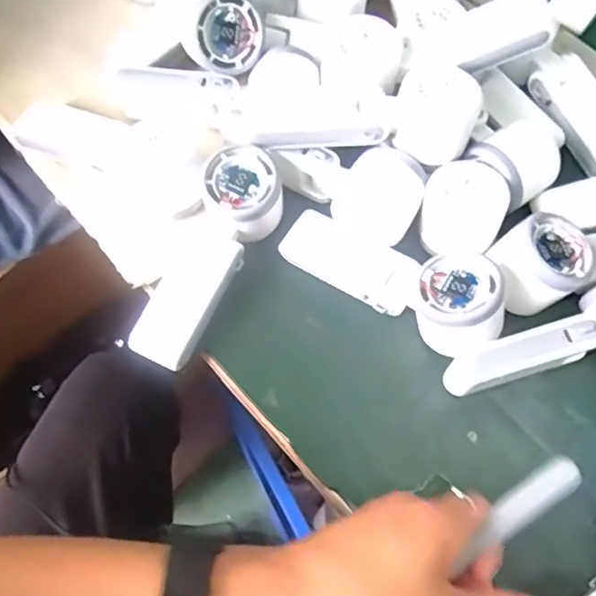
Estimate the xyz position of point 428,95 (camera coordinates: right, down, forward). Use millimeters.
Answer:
(92, -141, 424)

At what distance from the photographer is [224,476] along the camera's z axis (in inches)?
42.04

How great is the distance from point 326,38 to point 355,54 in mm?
35

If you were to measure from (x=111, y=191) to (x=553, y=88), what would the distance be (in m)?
0.370

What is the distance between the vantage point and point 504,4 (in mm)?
444

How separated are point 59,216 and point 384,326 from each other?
520mm

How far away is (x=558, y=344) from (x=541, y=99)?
0.226 m

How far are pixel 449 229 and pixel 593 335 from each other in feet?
0.402

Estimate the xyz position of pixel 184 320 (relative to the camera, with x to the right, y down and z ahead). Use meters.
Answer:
(-0.080, 0.017, 0.408)

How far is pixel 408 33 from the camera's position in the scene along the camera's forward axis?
0.480m

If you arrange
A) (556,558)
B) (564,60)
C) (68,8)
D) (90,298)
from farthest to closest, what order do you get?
1. (90,298)
2. (68,8)
3. (564,60)
4. (556,558)

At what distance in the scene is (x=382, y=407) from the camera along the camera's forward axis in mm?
405

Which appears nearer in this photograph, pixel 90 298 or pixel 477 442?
pixel 477 442

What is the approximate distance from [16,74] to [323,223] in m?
0.356

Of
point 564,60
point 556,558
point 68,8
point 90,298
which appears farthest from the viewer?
point 90,298

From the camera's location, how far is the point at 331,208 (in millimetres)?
448

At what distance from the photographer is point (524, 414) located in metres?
0.399

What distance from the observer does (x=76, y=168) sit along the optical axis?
0.487 m

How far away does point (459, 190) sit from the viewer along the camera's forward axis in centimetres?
42.5

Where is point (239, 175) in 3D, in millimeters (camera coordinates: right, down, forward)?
(-43, -88, 430)

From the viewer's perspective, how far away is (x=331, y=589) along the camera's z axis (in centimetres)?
26.2

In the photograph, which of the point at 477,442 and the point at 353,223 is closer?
the point at 477,442

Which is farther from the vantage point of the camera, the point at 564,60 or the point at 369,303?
the point at 564,60
